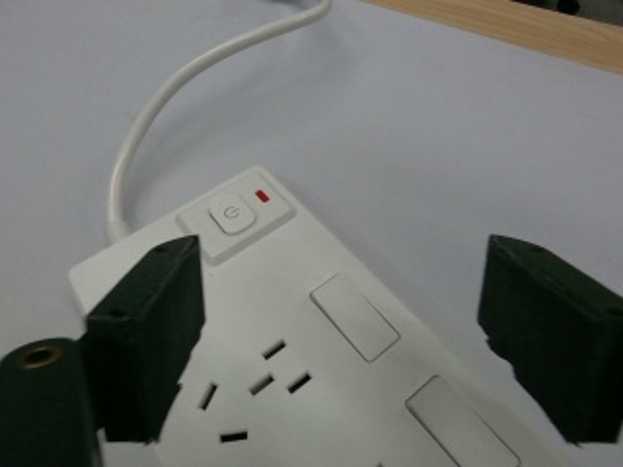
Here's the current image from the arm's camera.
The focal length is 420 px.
how far is the surface at x=41, y=347 from the surface at x=343, y=316 in real life
Report lengths in inches. Round it.
Answer: ~3 inches
Guess how far the surface at x=472, y=59 is from the lens. Report lengths in inches. Round it.
Answer: ~10 inches
What depth would a depth sensor at the camera report for the surface at x=285, y=331? Report lengths in inches. Round it.
Answer: ~5 inches
Compute the norm of the vector from the surface at x=285, y=331 to the surface at x=542, y=185. Report lengths in inches. Round it.
Answer: ~6 inches
What's the z-distance of the surface at x=343, y=316 from the camera? Report lengths in inches. Round it.
Answer: ~5 inches
Say the depth of the surface at x=542, y=185. Report lengths in inches. Round it.
Answer: ~8 inches
How far does the surface at x=495, y=45 lie from the point of view of this shot? Report lengths in inches. Round it.
Answer: ~10 inches
how far is the surface at x=472, y=59 from the surface at x=100, y=325 in real life
Report lengths in inches. Round it.
Answer: ~10 inches
